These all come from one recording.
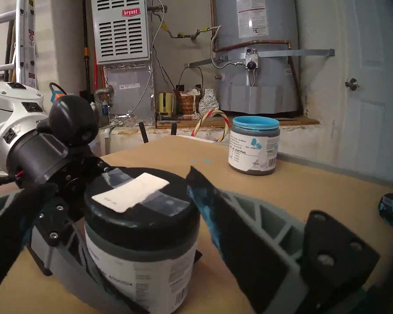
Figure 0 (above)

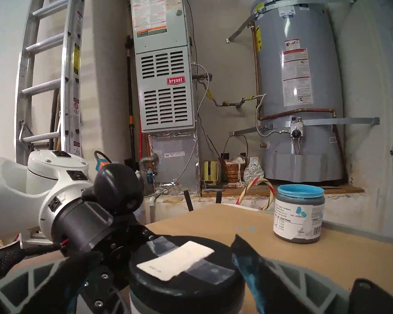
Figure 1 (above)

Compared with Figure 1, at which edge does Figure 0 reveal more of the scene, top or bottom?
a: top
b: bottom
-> b
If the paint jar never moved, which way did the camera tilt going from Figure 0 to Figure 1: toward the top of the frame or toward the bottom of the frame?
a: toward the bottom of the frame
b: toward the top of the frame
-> b
